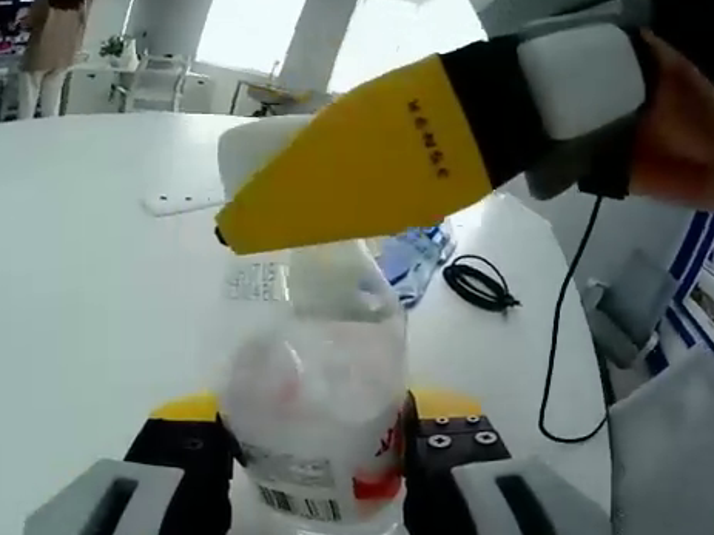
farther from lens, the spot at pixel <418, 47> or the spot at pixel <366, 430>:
spot at pixel <418, 47>
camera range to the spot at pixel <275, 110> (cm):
275
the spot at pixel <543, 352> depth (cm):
37
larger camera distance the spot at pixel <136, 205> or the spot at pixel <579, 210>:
spot at pixel <579, 210>
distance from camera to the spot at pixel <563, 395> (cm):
30
